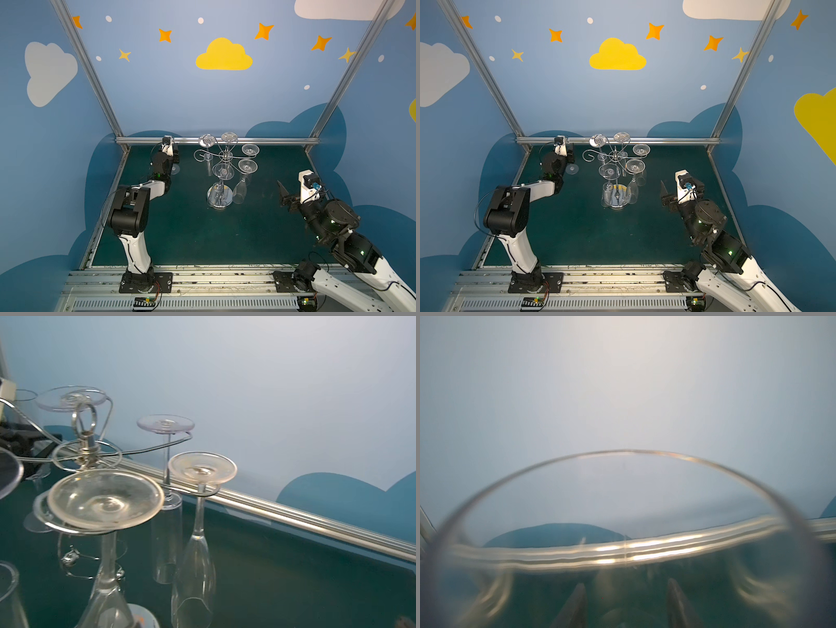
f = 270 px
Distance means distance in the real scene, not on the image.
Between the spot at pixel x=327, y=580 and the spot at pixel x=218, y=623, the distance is 26.3 cm.
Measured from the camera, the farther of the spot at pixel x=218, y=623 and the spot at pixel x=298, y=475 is the spot at pixel x=298, y=475.
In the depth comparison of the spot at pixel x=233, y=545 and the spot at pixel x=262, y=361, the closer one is the spot at pixel x=262, y=361.
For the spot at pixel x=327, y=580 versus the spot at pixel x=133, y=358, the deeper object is the spot at pixel x=133, y=358.
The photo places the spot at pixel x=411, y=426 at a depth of 49.5 cm.
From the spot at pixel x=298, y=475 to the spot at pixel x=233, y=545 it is 22.2 cm.
